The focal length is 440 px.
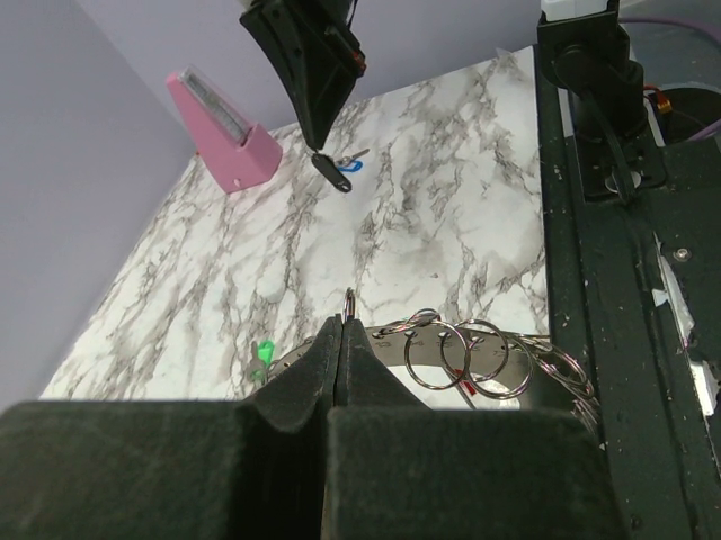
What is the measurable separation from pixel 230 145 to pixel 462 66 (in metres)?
0.41

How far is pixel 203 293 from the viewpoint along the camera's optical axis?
2.052 ft

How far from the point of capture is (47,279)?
2.259 feet

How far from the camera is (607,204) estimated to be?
42.1 cm

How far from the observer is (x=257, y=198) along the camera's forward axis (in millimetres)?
724

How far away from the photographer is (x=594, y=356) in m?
0.34

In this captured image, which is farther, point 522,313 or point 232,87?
point 232,87

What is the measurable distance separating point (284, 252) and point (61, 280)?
1.311 feet

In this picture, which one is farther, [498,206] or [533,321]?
[498,206]

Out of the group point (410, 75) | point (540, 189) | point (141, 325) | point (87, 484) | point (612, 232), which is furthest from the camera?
point (410, 75)

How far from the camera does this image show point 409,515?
0.096ft

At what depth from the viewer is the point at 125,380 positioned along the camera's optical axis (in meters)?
0.58

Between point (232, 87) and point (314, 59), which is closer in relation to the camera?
point (314, 59)

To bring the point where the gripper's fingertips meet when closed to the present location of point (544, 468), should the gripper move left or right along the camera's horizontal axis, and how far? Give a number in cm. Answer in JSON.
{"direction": "right", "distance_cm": 1.9}

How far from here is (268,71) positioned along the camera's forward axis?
823 mm

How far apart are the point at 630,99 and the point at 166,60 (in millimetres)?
807

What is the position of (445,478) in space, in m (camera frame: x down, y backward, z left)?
(0.014, -0.030, -0.006)

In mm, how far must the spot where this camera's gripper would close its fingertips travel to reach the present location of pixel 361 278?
355

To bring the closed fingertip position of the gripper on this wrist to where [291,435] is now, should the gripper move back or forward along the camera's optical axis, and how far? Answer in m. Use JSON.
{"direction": "back", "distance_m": 0.106}

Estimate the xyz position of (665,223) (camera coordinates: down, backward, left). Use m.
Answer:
(-0.045, -0.379, -0.262)

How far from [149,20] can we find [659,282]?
89.3 centimetres

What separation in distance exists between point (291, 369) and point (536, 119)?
54.2cm

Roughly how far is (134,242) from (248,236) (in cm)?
31.4

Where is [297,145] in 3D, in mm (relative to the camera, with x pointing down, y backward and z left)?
(-230, -781, 116)

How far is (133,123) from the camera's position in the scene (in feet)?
2.82

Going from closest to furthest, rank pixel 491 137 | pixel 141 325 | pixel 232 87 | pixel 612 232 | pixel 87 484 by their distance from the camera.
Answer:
pixel 87 484 < pixel 612 232 < pixel 491 137 < pixel 141 325 < pixel 232 87

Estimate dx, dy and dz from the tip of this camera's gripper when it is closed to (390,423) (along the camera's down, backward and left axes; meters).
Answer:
(-0.008, 0.116, -0.008)
